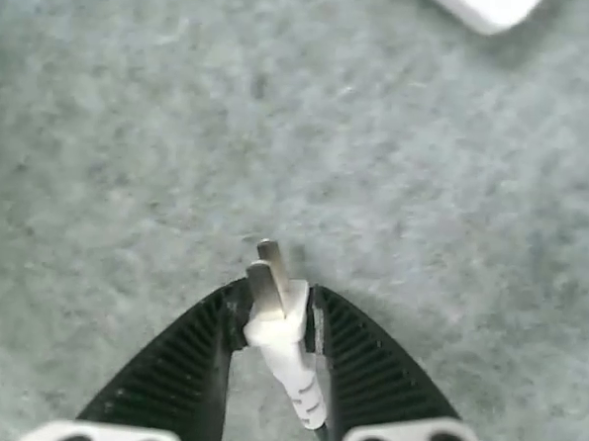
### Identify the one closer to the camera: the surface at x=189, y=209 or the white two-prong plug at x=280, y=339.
the white two-prong plug at x=280, y=339

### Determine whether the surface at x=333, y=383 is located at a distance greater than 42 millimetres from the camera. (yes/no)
yes

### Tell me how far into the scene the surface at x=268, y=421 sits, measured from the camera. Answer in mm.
approx. 166 millimetres

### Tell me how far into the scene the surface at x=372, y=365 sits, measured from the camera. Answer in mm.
approx. 95 millimetres

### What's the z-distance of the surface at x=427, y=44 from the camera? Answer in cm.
approx. 10.4 centimetres

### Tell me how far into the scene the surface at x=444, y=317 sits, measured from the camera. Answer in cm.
approx. 13.2 centimetres

